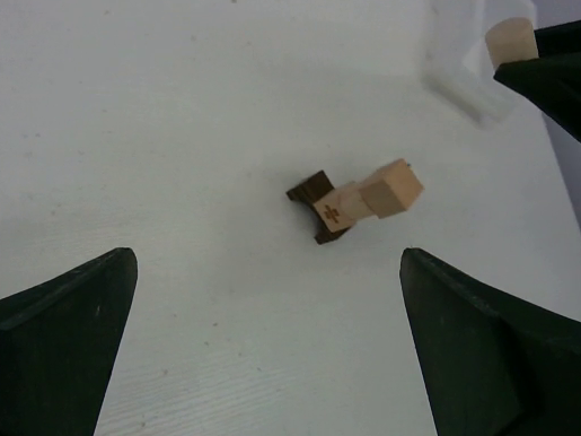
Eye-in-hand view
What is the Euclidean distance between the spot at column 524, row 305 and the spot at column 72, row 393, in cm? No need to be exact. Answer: Approximately 11 cm.
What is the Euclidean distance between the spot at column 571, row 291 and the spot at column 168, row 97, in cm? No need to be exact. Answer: Approximately 62 cm.
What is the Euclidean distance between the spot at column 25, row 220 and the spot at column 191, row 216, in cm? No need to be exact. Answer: Approximately 12 cm.
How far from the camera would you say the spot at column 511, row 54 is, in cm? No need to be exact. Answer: Around 29 cm.
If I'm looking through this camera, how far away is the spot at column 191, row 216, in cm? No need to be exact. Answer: Roughly 36 cm.
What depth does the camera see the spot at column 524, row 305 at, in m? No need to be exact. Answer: 0.09 m, roughly.
